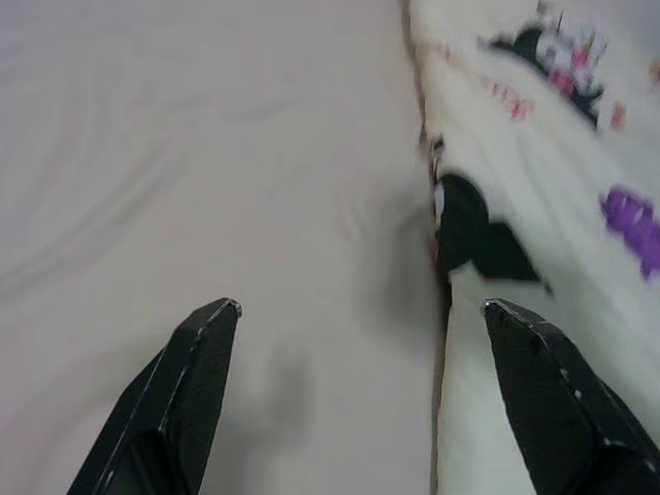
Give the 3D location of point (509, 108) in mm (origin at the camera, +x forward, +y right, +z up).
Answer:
(576, 247, 190)

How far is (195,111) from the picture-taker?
47.7cm

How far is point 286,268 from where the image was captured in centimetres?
39.6

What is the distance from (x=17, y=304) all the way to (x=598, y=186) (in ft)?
2.078

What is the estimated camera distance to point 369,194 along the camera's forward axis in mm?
477

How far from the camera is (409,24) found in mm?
752

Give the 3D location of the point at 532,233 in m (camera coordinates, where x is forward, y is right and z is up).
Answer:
(0.443, 0.214, 0.014)

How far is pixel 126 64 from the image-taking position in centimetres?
49.0

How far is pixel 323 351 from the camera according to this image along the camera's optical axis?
358mm

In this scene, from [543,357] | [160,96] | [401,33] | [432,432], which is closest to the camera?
[543,357]

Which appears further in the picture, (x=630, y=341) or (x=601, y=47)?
(x=601, y=47)

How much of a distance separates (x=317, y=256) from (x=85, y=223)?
210mm

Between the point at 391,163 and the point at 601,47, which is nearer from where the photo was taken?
the point at 391,163

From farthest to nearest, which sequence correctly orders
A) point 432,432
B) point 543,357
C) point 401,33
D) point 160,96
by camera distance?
point 401,33 > point 160,96 > point 432,432 > point 543,357

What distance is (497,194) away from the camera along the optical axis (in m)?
0.460

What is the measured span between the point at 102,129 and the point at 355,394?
36.1cm

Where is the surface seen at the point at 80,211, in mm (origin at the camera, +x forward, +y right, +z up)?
(374, -224, 31)

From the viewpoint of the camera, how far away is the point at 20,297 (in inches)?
12.75

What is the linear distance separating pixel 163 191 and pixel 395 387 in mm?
283

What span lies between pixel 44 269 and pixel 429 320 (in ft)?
1.104

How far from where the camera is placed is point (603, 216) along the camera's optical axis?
500 millimetres

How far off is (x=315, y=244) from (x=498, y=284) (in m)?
0.178
